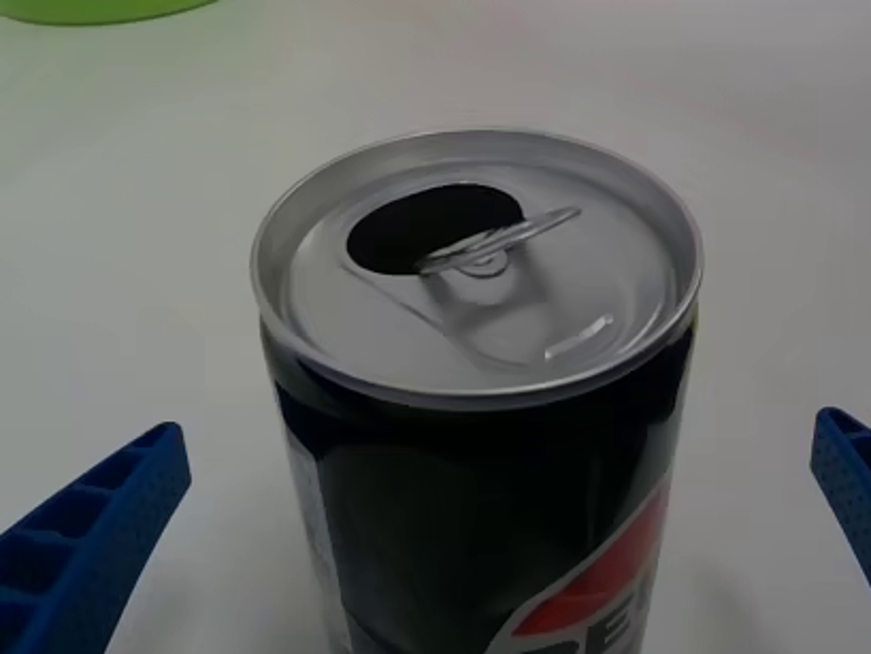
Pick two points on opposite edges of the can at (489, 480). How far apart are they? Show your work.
Real size ≈ 4.6 cm
Edges: (305, 518), (674, 444)
Size in the image = sqrt((674 - 305)^2 + (518 - 444)^2) = 376 px
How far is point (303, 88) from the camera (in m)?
0.369
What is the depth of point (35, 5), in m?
0.429
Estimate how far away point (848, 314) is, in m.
0.243
